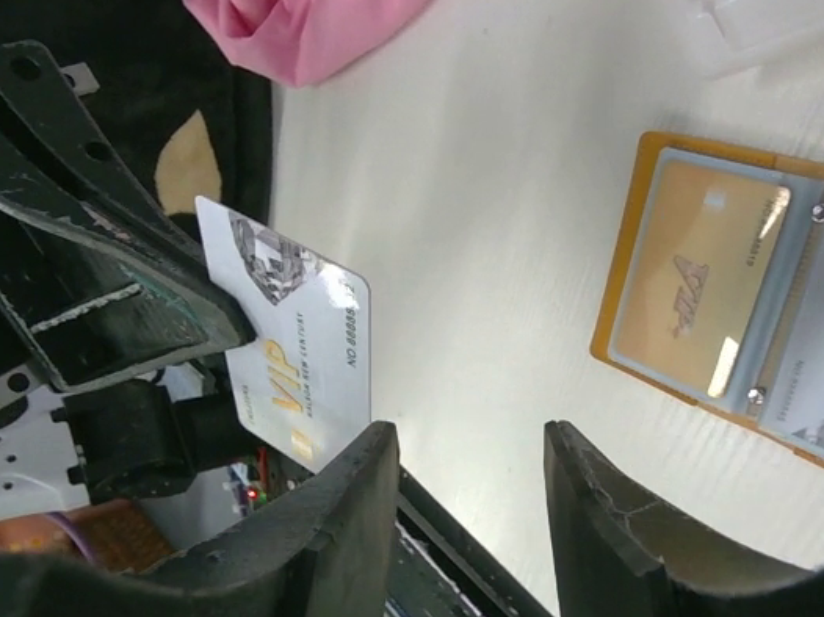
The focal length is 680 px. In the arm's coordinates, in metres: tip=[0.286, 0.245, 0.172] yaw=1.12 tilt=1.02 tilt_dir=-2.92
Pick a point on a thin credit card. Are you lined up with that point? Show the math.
Thin credit card: pixel (711, 224)
Going straight down, the gripper lands at: (766, 355)
Error right in the picture ~ -0.024 m
Error up in the picture ~ 0.050 m
Picture right, in the arm's axes = (cos(yaw), sin(yaw)) = (cos(1.12), sin(1.12)) = (0.436, 0.900)
Picture up, in the arm's axes = (-sin(yaw), cos(yaw)) = (-0.900, 0.436)
Move = error right * picture right + error up * picture up = -0.024 * (0.436, 0.900) + 0.050 * (-0.900, 0.436) = (-0.055, 0.000) m
New position = tip + move = (0.286, 0.245) + (-0.055, 0.000) = (0.231, 0.245) m
Length of the move = sqrt((-0.055)**2 + 0.000**2) = 0.055 m
Lined up (within 0.02 m)? 0.055 >= 0.02, so no
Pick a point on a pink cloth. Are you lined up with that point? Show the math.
Pink cloth: pixel (292, 25)
Going straight down, the gripper lands at: (766, 355)
Error right in the picture ~ -0.313 m
Error up in the picture ~ 0.184 m
Picture right, in the arm's axes = (cos(yaw), sin(yaw)) = (cos(1.12), sin(1.12)) = (0.436, 0.900)
Picture up, in the arm's axes = (-sin(yaw), cos(yaw)) = (-0.900, 0.436)
Move = error right * picture right + error up * picture up = -0.313 * (0.436, 0.900) + 0.184 * (-0.900, 0.436) = (-0.302, -0.201) m
New position = tip + move = (0.286, 0.245) + (-0.302, -0.201) = (-0.016, 0.044) m
Length of the move = sqrt((-0.302)**2 + (-0.201)**2) = 0.363 m
Lined up (within 0.02 m)? 0.363 >= 0.02, so no
